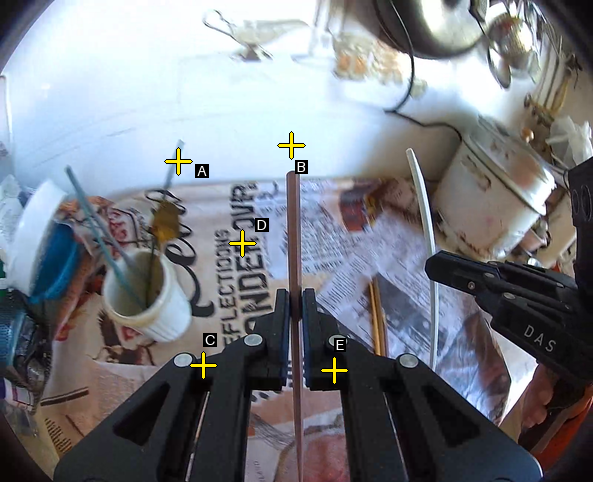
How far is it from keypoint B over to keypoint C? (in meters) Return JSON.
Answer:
{"estimate_m": 0.347}
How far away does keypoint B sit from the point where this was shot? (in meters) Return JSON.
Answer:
{"estimate_m": 0.352}
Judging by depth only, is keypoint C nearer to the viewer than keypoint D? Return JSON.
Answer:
{"estimate": true}
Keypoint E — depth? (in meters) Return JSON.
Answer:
{"estimate_m": 0.069}
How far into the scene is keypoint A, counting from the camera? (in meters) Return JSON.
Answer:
{"estimate_m": 0.313}
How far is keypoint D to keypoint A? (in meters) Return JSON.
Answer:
{"estimate_m": 0.171}
